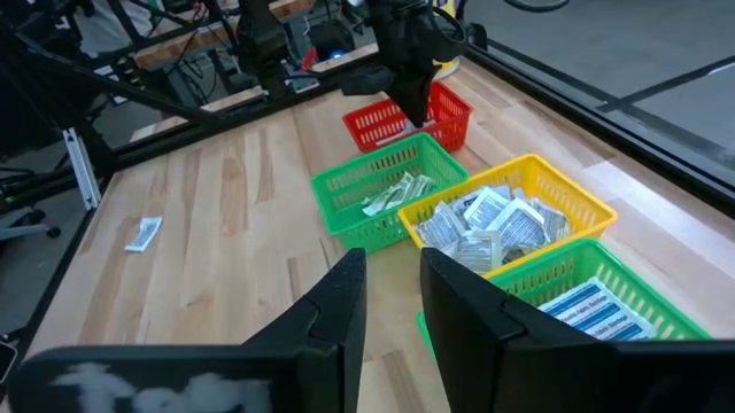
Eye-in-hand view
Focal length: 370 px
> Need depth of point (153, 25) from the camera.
around 1.572 metres
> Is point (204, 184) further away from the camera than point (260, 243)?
yes
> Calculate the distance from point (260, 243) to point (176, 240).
around 0.137 metres
